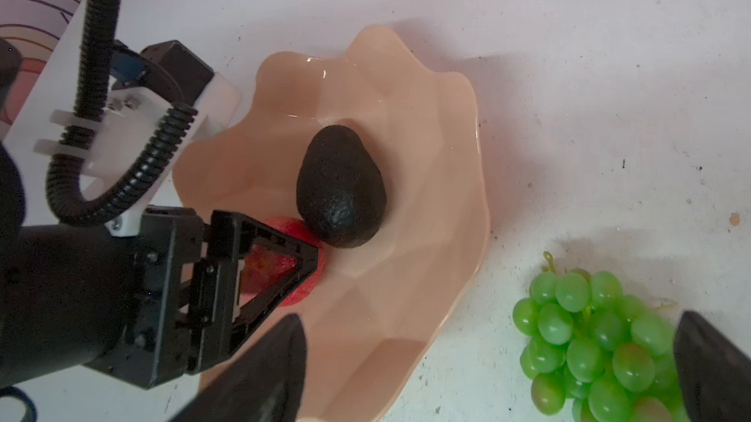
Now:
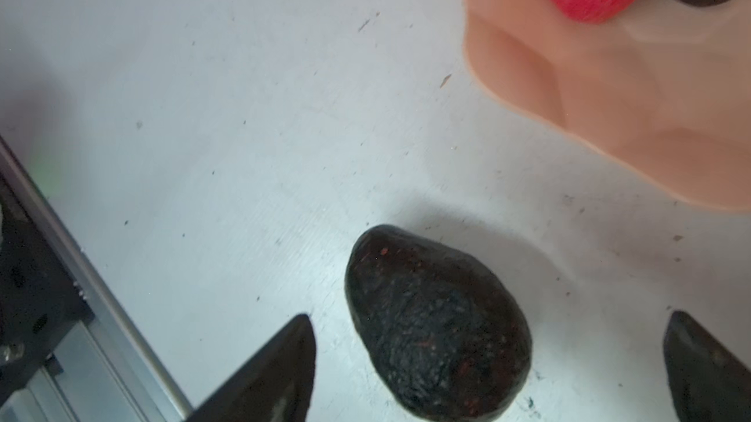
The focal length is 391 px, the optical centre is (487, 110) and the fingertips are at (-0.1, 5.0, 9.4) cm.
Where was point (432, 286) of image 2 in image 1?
out of view
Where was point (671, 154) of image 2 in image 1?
[366, 378]
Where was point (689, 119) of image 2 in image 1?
[388, 328]
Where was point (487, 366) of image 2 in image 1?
out of view
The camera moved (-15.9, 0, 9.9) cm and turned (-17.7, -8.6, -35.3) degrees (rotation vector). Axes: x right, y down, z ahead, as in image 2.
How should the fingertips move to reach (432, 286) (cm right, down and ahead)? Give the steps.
Same point in image 1: out of view, so can't triangulate
Estimated depth ≈ 15.7 cm
Right of the camera ≈ -2.2 cm
Down from the camera ≈ 6.6 cm
From the fingertips = (right, down, depth) - fingertips = (-2.2, 6.6, 15.7) - (-0.1, 5.0, 9.4) = (-2.1, 1.6, 6.3) cm
Would closing now pinch that exact spot? no
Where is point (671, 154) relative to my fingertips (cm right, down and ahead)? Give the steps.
Same point in image 1: (366, 378)
Lens distortion: small
Without the rotation = (366, 378) rotated by (17.7, 8.6, 35.3) degrees = (357, 146)
Disparity in x = 357 - 671 = -314 px
Pixels from centre = 357 - 487 = -130 px
Depth = (focal length × move right - pixels from centre × move ahead) / disparity = (391 × (-15.9) - (-130) × 9.9) / (-314) = (-6216.9 - (-1287)) / (-314) = -4929.9 / (-314) = 15.7 cm
Right of the camera = (x - centre x) × depth / focal length = (671 - 487) × 15.7 / 391 = 7.4 cm
Down from the camera = (y - centre y) × depth / focal length = (154 - 110) × 15.7 / 391 = 1.8 cm
From the fingertips = (right, down, depth) - fingertips = (7.4, 1.8, 15.7) - (-0.1, 5.0, 9.4) = (7.5, -3.2, 6.3) cm
Would closing now pinch that exact spot? no
